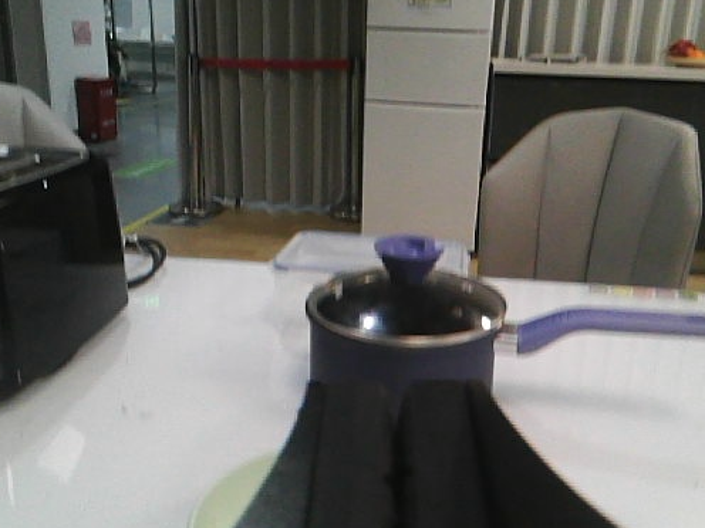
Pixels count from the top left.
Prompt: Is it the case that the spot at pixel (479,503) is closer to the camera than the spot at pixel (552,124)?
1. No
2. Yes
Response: 2.

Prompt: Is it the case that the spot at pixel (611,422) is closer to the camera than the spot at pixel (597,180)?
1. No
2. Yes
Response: 2.

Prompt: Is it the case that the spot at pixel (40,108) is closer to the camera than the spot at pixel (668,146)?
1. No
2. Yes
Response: 1.

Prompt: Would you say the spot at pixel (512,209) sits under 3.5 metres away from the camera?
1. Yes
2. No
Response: 1.

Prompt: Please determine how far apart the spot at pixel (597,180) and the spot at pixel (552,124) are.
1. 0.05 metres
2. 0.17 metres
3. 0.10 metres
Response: 2.

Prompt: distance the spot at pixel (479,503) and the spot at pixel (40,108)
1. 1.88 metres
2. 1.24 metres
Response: 1.

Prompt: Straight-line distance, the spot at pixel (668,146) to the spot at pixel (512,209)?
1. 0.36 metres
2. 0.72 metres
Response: 1.

